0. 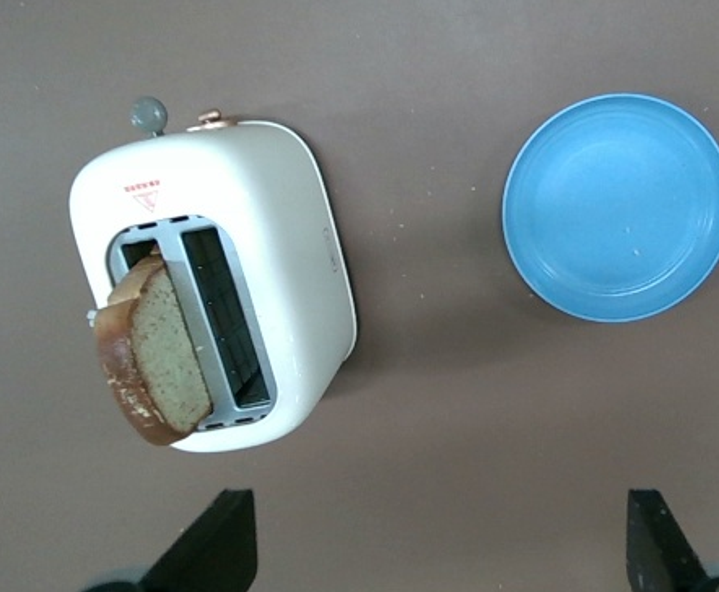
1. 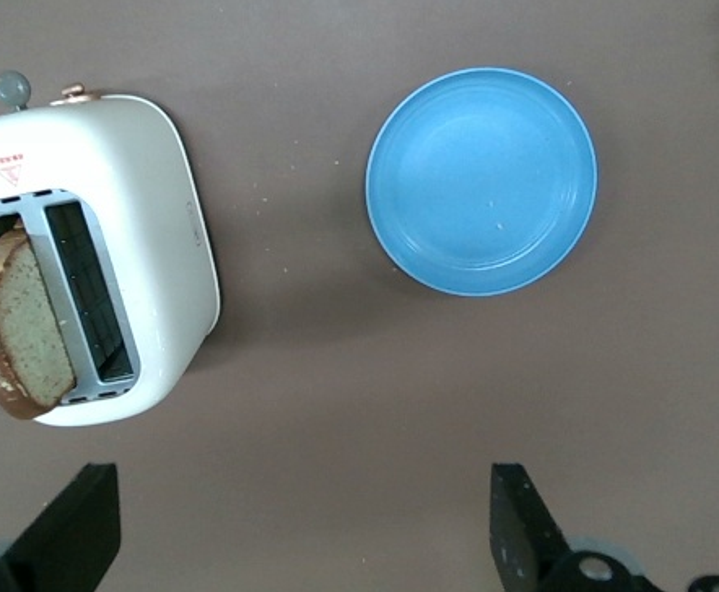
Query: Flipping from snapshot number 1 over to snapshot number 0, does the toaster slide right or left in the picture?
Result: Right.
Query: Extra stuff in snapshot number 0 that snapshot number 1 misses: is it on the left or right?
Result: Left.
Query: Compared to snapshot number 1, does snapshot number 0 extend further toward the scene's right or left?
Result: Left.
